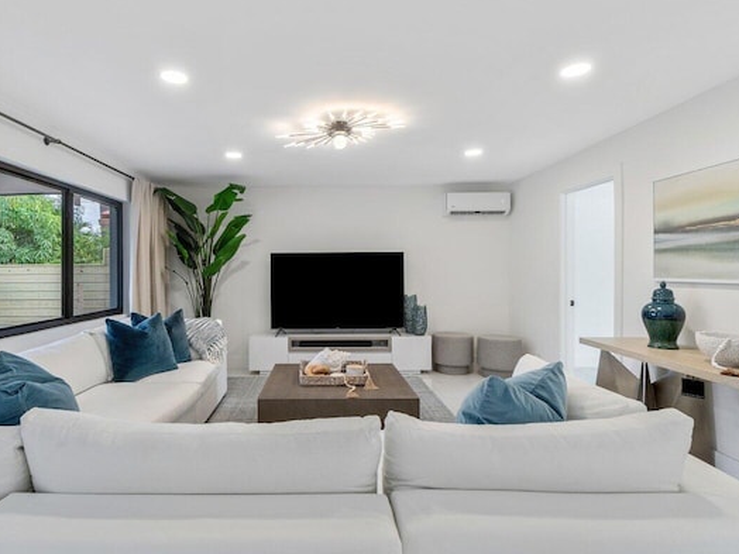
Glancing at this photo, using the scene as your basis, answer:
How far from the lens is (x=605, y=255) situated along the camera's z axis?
5.12 metres

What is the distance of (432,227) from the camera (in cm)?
541

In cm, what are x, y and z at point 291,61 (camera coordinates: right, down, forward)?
(-40, -109, 215)

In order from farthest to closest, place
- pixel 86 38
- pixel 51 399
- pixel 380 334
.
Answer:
1. pixel 380 334
2. pixel 86 38
3. pixel 51 399

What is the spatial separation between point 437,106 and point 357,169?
180 centimetres

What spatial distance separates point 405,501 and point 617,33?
2.11m

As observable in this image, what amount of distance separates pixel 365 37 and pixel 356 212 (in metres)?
3.41

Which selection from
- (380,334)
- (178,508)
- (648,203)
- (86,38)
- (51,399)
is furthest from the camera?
(380,334)

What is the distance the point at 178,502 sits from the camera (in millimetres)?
1095

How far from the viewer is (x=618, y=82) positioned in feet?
8.13

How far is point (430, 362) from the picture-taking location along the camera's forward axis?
16.4ft

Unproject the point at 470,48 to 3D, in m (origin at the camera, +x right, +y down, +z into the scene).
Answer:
(0.48, -1.09, 2.07)

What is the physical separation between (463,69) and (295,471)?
209cm

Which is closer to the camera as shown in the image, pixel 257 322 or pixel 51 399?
pixel 51 399

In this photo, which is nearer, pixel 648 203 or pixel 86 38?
pixel 86 38

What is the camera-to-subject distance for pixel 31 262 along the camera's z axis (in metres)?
3.26

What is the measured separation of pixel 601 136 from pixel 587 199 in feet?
5.50

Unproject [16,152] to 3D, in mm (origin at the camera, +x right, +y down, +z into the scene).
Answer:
(-2352, -827, 2782)

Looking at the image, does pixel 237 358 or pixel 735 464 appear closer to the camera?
pixel 735 464

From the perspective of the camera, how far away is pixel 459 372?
5.06m

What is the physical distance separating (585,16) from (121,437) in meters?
2.27

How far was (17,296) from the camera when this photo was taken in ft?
10.2

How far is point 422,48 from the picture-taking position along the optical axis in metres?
2.06
